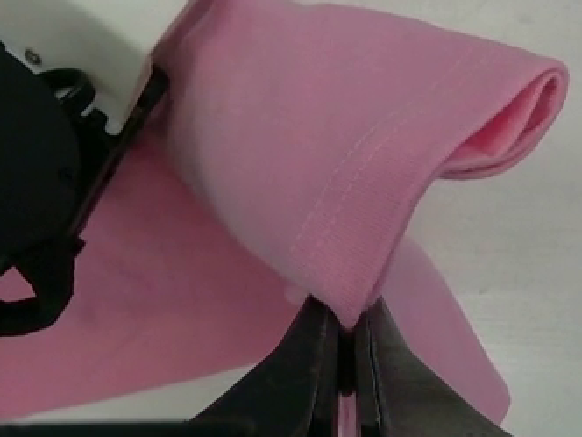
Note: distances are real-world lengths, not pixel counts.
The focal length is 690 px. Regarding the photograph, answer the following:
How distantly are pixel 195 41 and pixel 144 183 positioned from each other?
0.141 metres

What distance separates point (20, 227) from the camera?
16.8cm

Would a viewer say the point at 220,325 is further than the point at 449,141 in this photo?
Yes

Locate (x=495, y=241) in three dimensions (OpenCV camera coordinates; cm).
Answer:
(11.3, 1.3, 37.5)

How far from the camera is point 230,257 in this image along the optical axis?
37.6 centimetres

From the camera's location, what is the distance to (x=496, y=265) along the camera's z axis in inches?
14.79

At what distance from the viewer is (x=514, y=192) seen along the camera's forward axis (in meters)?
0.372

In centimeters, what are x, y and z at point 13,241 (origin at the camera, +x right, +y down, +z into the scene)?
(-6.4, 0.5, 16.6)

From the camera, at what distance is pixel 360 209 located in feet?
0.453

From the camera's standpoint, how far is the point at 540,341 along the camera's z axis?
0.378m

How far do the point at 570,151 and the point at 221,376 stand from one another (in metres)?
0.229

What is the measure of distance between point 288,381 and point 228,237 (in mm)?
282

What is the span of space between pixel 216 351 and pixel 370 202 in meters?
0.263

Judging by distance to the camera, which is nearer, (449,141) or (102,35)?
(449,141)

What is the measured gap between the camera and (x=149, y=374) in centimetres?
38.6

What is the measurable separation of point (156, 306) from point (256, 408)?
11.90 inches

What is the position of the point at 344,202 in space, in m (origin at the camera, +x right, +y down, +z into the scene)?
(0.011, -0.003, 0.141)

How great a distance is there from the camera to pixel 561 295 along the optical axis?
37.6 cm

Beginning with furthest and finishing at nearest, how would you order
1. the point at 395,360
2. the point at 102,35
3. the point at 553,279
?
1. the point at 553,279
2. the point at 102,35
3. the point at 395,360

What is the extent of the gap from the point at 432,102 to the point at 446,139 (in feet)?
0.047

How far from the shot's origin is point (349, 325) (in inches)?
5.11

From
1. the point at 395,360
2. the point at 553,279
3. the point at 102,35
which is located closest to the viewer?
the point at 395,360
